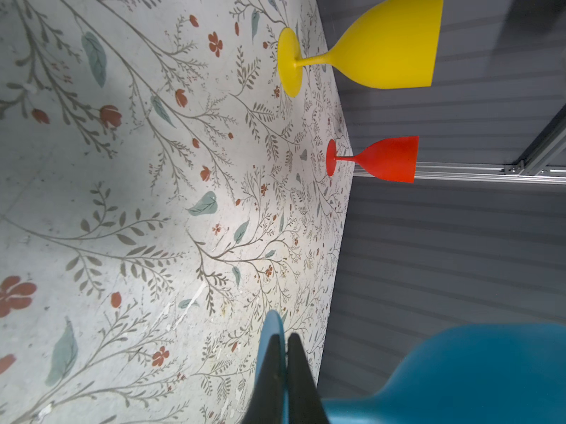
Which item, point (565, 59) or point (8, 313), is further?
point (565, 59)

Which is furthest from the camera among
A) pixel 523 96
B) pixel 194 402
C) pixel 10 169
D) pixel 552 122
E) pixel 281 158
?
pixel 552 122

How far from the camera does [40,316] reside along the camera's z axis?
0.117m

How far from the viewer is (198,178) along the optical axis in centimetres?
19.8

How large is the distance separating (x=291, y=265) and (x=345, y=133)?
385 millimetres

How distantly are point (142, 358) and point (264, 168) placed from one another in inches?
8.04

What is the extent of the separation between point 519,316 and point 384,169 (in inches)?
19.60

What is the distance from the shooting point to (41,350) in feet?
0.388

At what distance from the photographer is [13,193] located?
0.343ft

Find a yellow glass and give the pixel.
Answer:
(384, 48)

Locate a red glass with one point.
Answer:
(388, 159)

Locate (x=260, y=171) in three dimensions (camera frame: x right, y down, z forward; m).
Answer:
(-0.026, -0.044, 0.278)

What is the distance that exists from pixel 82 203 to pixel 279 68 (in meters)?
0.252

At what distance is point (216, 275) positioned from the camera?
0.229 metres

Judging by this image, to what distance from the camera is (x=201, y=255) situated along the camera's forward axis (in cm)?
20.8

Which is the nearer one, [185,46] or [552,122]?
[185,46]

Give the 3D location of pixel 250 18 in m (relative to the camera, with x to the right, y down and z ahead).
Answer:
(-0.032, -0.178, 0.234)

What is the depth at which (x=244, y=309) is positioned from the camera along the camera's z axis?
279mm

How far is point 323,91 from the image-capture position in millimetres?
440
